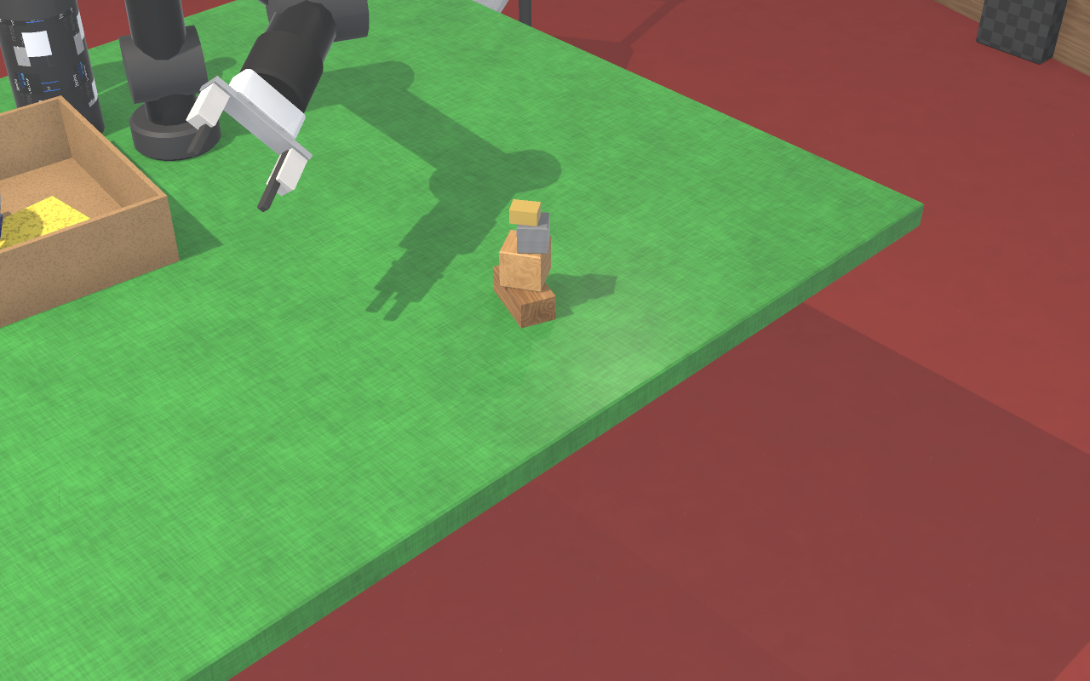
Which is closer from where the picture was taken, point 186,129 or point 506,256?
point 506,256

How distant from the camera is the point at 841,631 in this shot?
77.77 inches

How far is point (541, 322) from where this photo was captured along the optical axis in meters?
1.24

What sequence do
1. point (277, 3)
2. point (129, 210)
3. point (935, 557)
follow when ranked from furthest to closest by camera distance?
point (935, 557) > point (129, 210) > point (277, 3)

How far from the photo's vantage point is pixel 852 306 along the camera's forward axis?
2619 mm

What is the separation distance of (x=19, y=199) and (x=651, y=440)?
120.6 cm

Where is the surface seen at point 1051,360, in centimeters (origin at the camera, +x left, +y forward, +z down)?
(-94.3, 248.7, 3.7)

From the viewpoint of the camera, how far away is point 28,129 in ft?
4.69

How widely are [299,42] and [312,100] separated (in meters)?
0.45

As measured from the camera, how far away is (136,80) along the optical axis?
55.78 inches

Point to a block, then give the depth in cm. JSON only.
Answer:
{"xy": [523, 266], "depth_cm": 122.4}

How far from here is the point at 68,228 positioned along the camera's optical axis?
48.49 inches

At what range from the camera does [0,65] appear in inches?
135.41

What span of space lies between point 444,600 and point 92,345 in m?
0.93

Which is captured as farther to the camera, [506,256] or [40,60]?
[40,60]

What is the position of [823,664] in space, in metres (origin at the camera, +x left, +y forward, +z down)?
(-0.401, 1.927, 0.467)

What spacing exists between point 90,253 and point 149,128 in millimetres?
258

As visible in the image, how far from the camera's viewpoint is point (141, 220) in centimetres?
127.4
